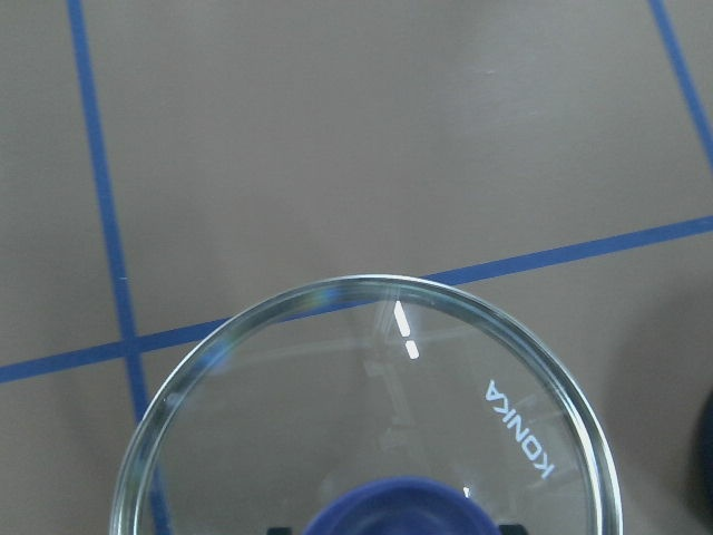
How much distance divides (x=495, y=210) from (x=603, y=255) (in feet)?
0.25

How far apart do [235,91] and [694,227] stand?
316 millimetres

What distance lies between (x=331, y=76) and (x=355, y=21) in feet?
0.14

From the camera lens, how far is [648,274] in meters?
0.33

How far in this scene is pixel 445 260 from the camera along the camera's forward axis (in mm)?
333

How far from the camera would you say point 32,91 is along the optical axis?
343 millimetres

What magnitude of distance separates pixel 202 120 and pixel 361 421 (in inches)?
8.59

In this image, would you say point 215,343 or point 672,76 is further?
point 672,76

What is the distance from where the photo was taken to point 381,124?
1.130ft

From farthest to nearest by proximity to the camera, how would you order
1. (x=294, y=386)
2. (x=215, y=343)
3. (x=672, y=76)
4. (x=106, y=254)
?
(x=672, y=76) > (x=106, y=254) > (x=294, y=386) > (x=215, y=343)

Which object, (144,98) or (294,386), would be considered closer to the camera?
(294,386)

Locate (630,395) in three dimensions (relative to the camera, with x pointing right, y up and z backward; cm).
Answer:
(17.1, -7.8, -32.3)

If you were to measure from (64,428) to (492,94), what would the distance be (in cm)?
34.7

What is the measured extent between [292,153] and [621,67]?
0.760ft

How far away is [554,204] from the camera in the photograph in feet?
1.11

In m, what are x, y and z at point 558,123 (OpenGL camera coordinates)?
(0.135, 0.098, -0.346)

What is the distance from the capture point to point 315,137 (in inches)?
13.48

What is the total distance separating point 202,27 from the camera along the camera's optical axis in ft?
1.15

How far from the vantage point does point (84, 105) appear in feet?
1.12

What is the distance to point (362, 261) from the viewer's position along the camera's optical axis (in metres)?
0.33

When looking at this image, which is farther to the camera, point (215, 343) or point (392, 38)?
point (392, 38)

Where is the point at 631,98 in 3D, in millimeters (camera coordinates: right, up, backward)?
(186, 116, -349)

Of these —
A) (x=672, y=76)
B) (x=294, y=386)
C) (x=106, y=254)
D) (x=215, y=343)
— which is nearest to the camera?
(x=215, y=343)
